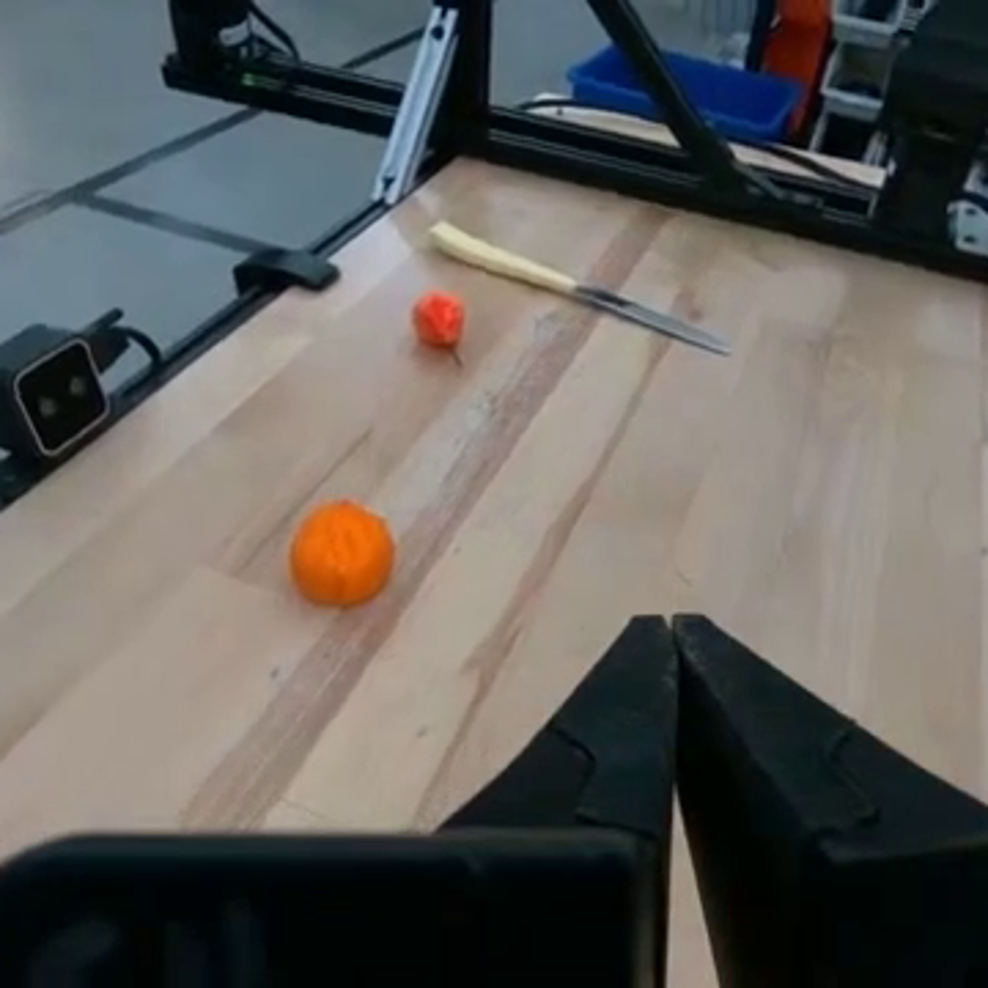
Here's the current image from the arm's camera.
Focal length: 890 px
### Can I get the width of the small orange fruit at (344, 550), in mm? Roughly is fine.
40

